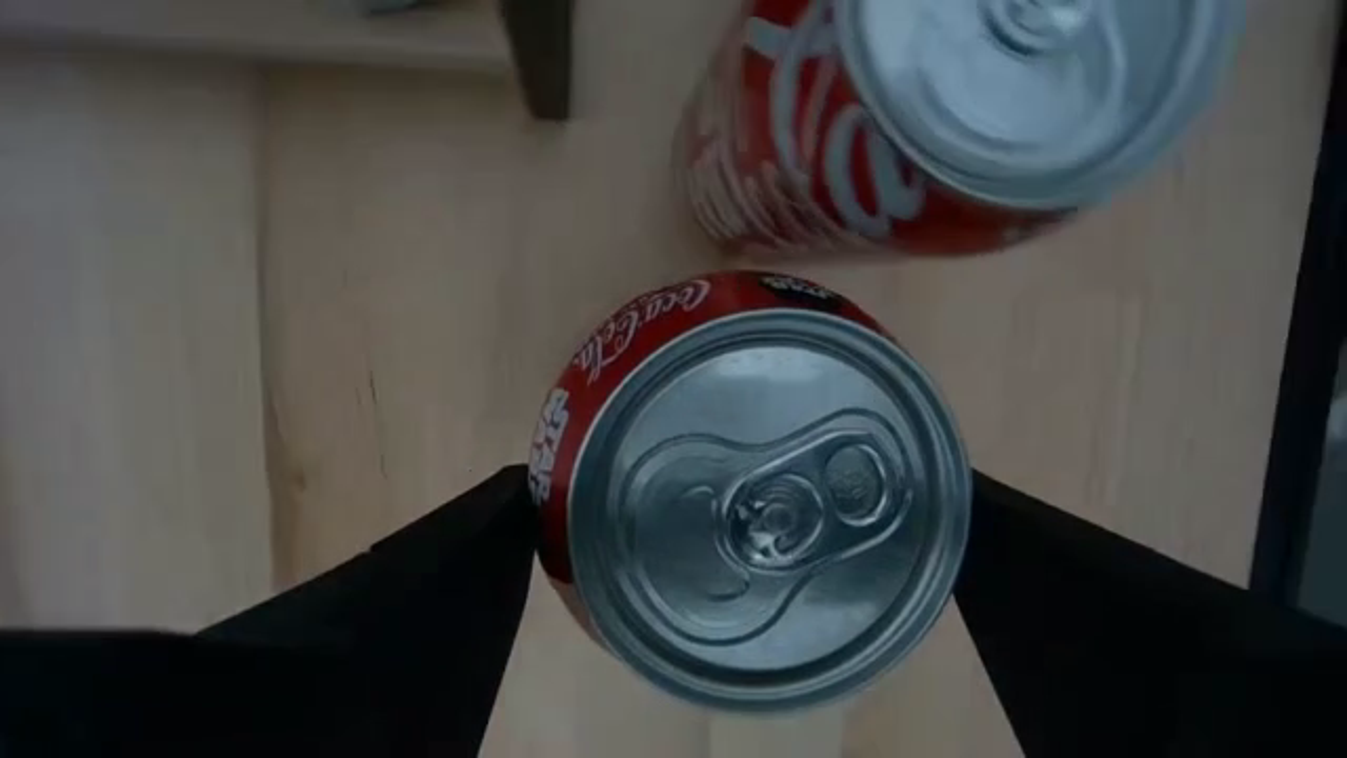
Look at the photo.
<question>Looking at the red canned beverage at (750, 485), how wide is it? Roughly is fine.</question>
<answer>~6 cm</answer>
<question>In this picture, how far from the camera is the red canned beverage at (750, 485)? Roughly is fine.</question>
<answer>~9 cm</answer>
